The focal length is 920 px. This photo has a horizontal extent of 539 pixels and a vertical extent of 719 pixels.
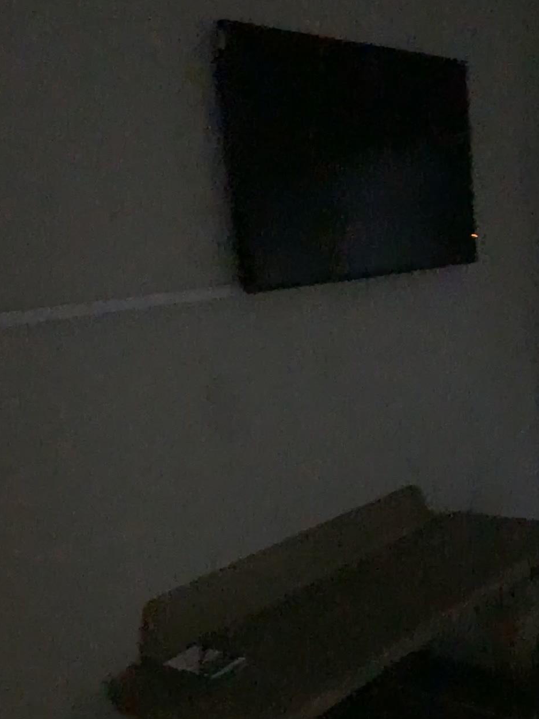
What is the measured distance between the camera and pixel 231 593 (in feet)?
8.65

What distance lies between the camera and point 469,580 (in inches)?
110

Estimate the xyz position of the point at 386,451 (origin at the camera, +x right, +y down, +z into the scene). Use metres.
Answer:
(0.42, 0.33, 3.27)

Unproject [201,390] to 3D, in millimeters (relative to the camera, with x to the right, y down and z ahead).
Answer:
(-194, 91, 2612)

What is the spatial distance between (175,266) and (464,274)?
154 cm

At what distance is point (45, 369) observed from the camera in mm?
2233

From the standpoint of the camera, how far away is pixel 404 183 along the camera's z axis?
3.19m

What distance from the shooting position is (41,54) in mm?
2223

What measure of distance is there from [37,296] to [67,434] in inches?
13.6

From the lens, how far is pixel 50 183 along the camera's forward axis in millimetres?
2245

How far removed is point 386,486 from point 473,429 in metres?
0.62

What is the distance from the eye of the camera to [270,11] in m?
2.81

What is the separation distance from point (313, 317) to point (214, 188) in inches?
22.4

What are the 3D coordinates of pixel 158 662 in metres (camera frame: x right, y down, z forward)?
(-0.29, 0.79, 2.36)

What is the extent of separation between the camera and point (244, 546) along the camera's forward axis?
8.98 feet

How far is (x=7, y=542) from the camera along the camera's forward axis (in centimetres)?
215
